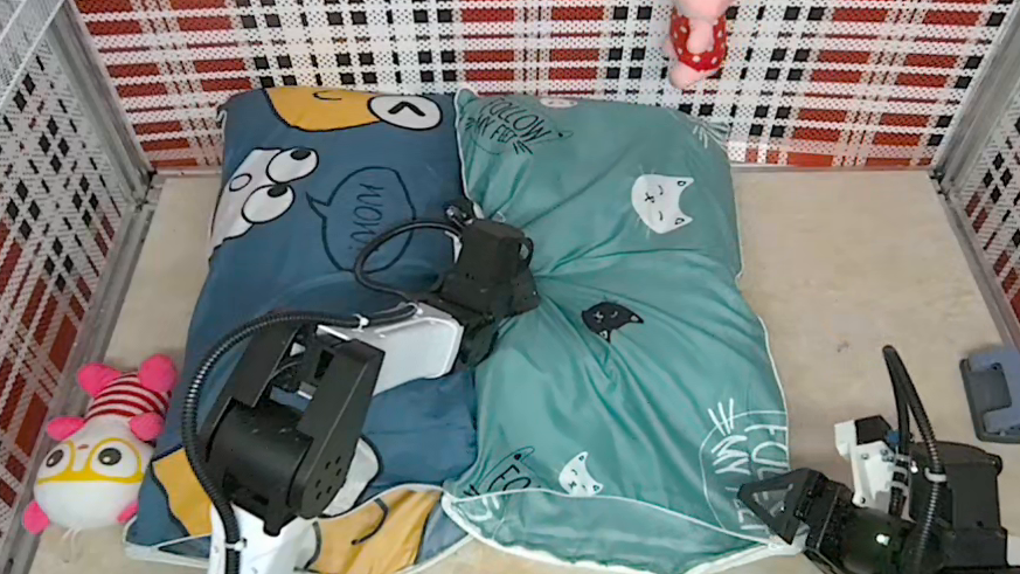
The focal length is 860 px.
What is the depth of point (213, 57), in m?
1.13
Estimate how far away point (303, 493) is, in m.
0.57
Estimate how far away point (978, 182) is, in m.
1.21
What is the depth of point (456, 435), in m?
0.88
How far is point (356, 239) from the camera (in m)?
0.97
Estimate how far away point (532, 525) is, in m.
0.91
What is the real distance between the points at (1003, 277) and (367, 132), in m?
0.87
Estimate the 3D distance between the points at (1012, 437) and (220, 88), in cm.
107.5
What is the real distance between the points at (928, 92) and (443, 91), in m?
0.67
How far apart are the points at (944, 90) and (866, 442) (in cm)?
61.4
